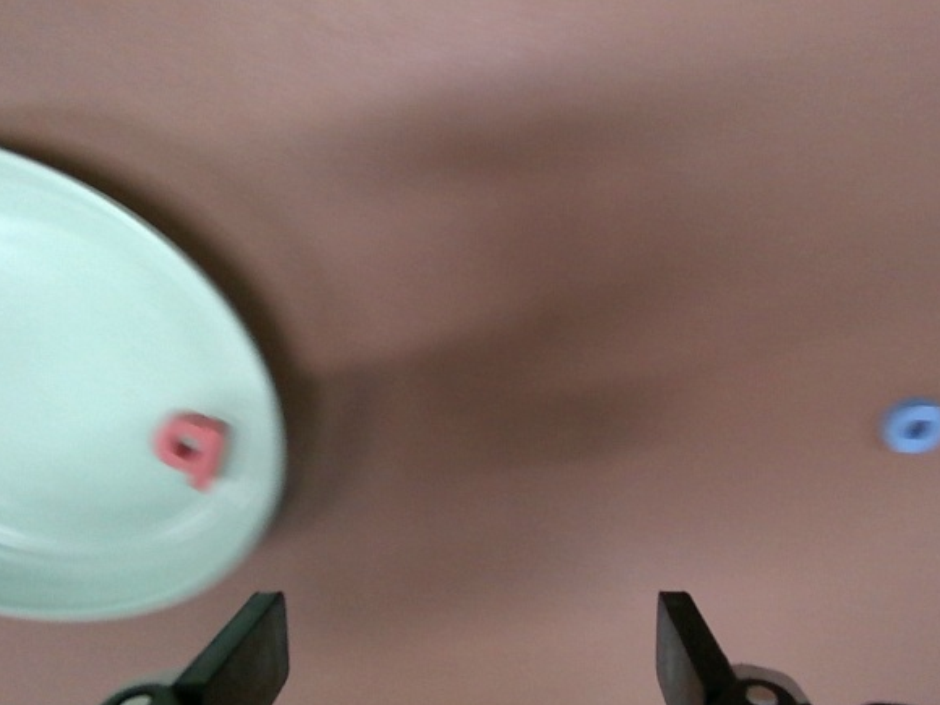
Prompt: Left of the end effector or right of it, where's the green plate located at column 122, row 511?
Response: Left, that's it.

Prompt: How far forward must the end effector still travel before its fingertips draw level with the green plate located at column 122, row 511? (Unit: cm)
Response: Approximately 10.4 cm.

